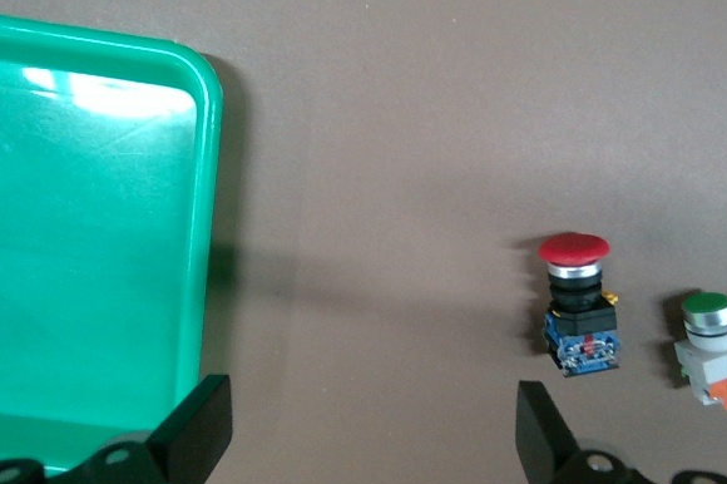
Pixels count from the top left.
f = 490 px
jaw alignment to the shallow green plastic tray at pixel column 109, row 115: 15.5 centimeters left, then 11.3 centimeters up
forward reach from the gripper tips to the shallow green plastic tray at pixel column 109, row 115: 11.5 centimeters
